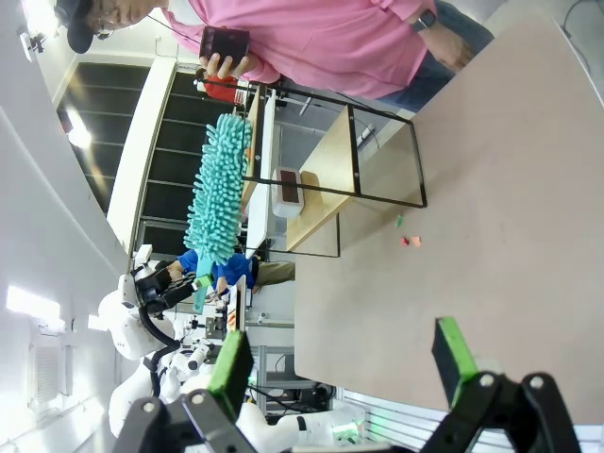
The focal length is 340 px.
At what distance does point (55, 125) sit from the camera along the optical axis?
207.2cm

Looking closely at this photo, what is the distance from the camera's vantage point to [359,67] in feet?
2.348

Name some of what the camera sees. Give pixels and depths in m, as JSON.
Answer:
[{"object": "shelf", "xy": [340, 160], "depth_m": 0.640}]

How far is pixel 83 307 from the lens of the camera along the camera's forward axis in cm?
323.9

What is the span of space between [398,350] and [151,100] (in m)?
6.402

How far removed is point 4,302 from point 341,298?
7.111 ft

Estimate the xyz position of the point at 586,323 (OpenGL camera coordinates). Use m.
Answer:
(0.342, -0.102, -0.291)

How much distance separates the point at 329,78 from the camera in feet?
2.474

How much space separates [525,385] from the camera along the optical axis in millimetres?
80

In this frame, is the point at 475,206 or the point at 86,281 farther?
the point at 86,281

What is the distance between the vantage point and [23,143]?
166.4cm

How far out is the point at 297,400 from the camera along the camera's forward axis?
2.298m

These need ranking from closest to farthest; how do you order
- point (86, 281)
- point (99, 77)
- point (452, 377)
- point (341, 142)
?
point (452, 377), point (341, 142), point (86, 281), point (99, 77)

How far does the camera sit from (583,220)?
0.314 metres

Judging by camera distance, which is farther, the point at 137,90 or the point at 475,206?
the point at 137,90

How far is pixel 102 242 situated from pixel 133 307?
12.315ft

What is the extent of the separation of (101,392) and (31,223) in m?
2.797

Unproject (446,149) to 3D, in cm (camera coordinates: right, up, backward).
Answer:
(27.5, 16.0, -57.7)
